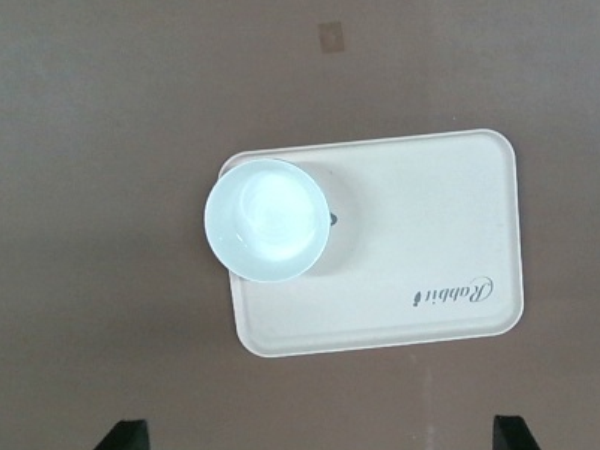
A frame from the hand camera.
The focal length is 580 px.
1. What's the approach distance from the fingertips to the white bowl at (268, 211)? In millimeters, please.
430 mm in the pointing direction.
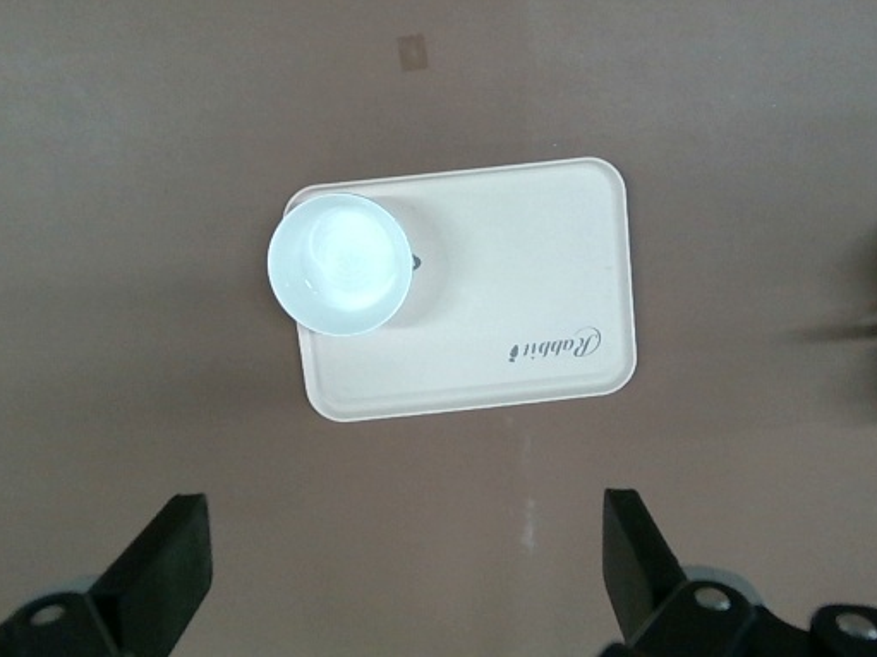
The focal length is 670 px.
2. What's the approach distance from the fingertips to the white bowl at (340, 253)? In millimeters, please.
428 mm in the pointing direction.
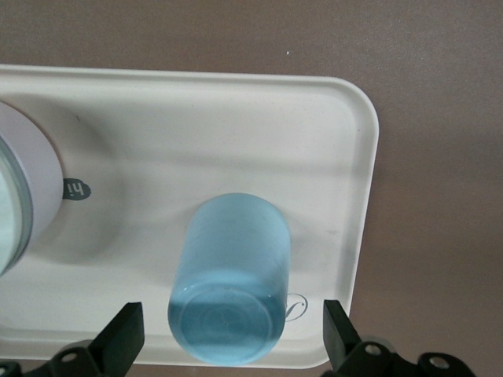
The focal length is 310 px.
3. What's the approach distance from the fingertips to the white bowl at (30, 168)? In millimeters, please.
5 mm in the pointing direction.
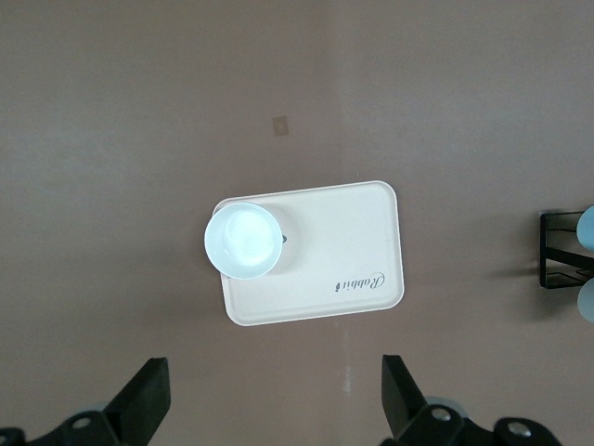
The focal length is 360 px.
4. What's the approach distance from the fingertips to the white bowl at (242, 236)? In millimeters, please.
429 mm in the pointing direction.
